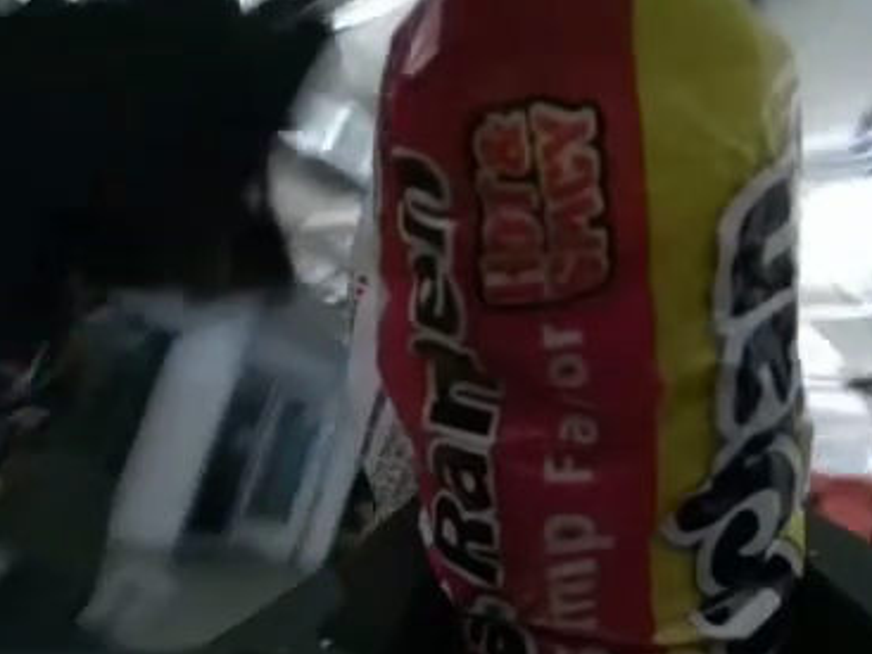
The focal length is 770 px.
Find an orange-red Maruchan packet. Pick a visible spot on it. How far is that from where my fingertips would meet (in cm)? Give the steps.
Where the fingertips would meet: at (602, 511), depth ≈ 11.0 cm
Orange-red Maruchan packet: at (590, 372), depth ≈ 6.8 cm
Ahead = object depth − fingertip depth = 6.8 − 11.0 = -4.2 cm
Right of the fingertips ≈ -0.5 cm
Down from the fingertips ≈ -1.9 cm
Distance = √(ahead² + right² + down²) = √((-4.2)² + (-0.5)² + (-1.9)²) = 4.6 cm
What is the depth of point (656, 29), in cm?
6.3
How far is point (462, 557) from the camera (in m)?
0.073
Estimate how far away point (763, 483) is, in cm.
7.3
